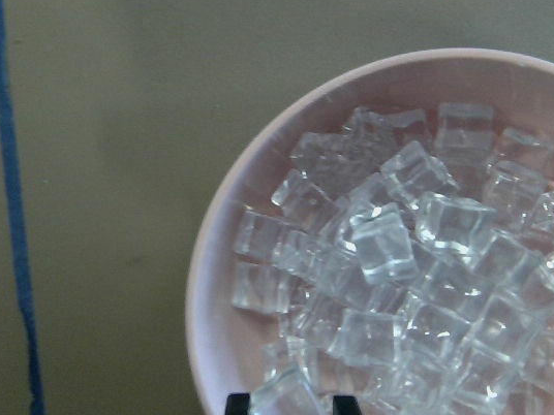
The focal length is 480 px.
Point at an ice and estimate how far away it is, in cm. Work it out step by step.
Location: (413, 172)
Opposite edges: (389, 195), (440, 162)
Size in pixels = √((440 − 389)² + (195 − 162)²) = 61 px
Physical size ≈ 2.8 cm
Depth = focal length × physical size ÷ size in pixels = 480 × 2.8 ÷ 61 = 22.0 cm
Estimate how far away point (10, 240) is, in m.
0.290
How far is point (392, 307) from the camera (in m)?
0.214
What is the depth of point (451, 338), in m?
0.213
